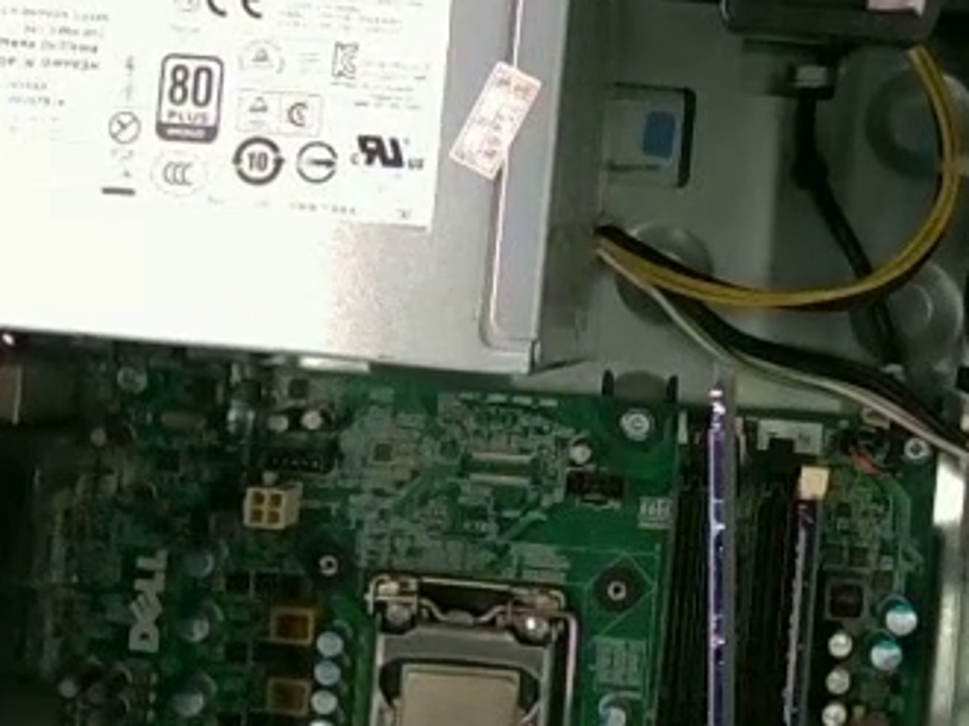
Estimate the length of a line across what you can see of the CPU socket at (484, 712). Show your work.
True size ≈ 4.7 cm
Endpoints: (371, 709), (558, 714)
Apparent size = √((558 − 371)² + (714 − 709)²) = 187 px
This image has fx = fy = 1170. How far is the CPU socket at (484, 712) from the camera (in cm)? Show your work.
Depth = focal length × true size / apparent size = 1170 × 4.7 / 187 = 29.4 cm
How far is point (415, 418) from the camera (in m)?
0.303
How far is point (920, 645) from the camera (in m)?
0.300
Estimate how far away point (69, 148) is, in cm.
16.2
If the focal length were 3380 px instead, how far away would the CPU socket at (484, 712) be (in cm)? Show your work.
Depth = focal length × true size / apparent size = 3380 × 4.7 / 187 = 85.0 cm
